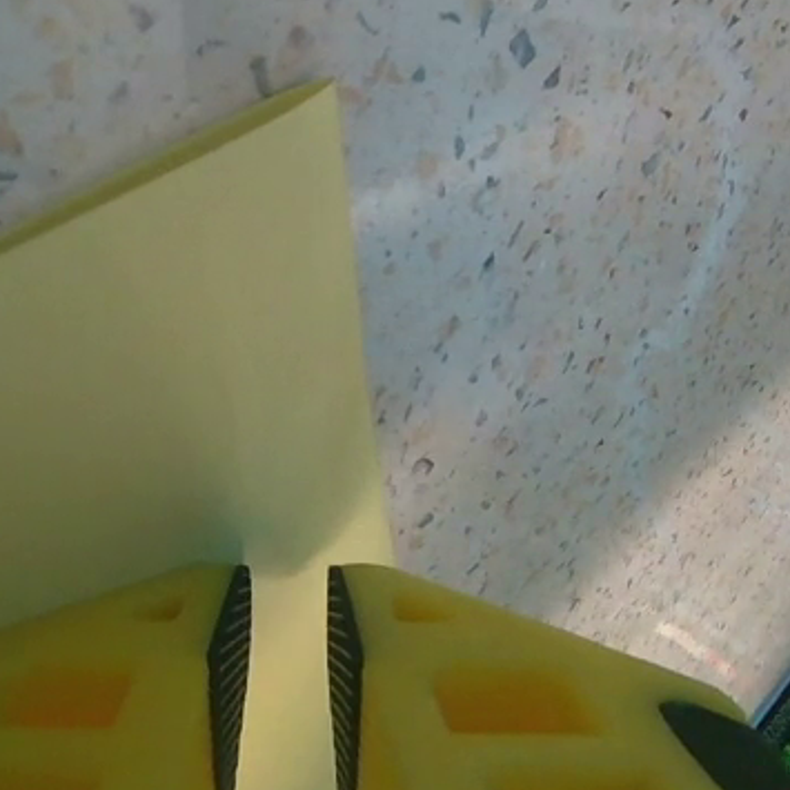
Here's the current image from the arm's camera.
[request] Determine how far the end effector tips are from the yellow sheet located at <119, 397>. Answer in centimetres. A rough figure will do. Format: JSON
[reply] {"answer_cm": 4}
